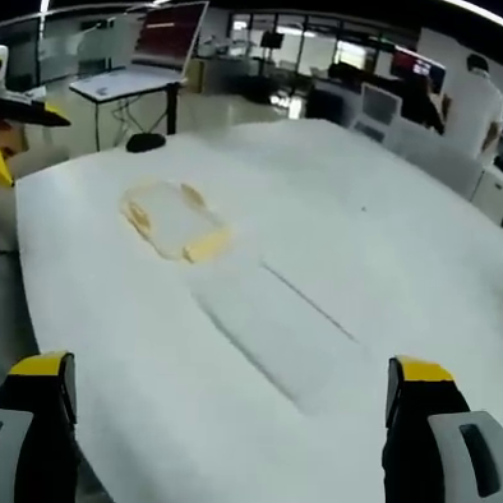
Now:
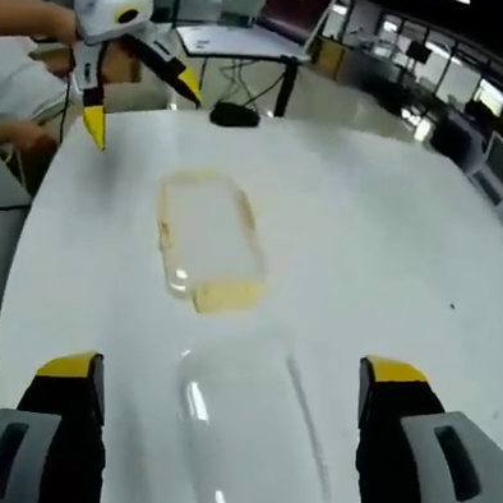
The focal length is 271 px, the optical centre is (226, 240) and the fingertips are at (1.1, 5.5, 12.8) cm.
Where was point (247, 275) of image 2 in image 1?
[214, 232]
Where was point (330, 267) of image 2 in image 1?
[268, 211]
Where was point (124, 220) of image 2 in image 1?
[101, 229]
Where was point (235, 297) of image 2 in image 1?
[214, 245]
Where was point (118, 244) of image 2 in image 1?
[108, 245]
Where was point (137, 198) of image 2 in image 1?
[103, 215]
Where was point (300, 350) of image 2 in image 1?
[273, 262]
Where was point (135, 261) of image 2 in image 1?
[129, 250]
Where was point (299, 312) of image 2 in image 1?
[260, 241]
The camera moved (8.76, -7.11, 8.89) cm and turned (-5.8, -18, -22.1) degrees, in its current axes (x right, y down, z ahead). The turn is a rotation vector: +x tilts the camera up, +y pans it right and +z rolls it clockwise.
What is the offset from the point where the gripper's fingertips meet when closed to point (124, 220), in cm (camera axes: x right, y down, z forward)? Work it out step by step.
In image 1: (101, 229)
Lens distortion: small
Corrected for the turn = (101, 229) rotated by (5.8, 18, 22.1) degrees = (208, 176)
Shift in x = 208 − 124 = 84 px
Pixels from centre = 208 − 226 = -18 px
Depth = (focal length × move right − pixels from centre × move ahead) / shift = (271 × 8.76 − (-18) × 8.89) / 84 = (2373.96 − (-160.02)) / 84 = 2533.98 / 84 = 30.2 cm
Right of the camera ≈ -12.0 cm
Down from the camera ≈ -2.3 cm
From the fingertips = (right, down, depth) − fingertips = (-12.0, -2.3, 30.2) − (1.1, 5.5, 12.8) = (-13.1, -7.8, 17.4) cm
Would the fingertips close on that exact spot? no
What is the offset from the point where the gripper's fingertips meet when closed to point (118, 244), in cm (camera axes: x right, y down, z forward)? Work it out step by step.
In image 1: (108, 245)
Lens distortion: small
Corrected for the turn = (108, 245) rotated by (5.8, 18, 22.1) degrees = (208, 192)
Shift in x = 208 − 118 = 90 px
Pixels from centre = 208 − 226 = -18 px
Depth = (focal length × move right − pixels from centre × move ahead) / shift = (271 × 8.76 − (-18) × 8.89) / 90 = (2373.96 − (-160.02)) / 90 = 2533.98 / 90 = 28.2 cm
Right of the camera ≈ -11.9 cm
Down from the camera ≈ 0.5 cm
From the fingertips = (right, down, depth) − fingertips = (-11.9, 0.5, 28.2) − (1.1, 5.5, 12.8) = (-13.0, -5.0, 15.4) cm
Would the fingertips close on that exact spot? no
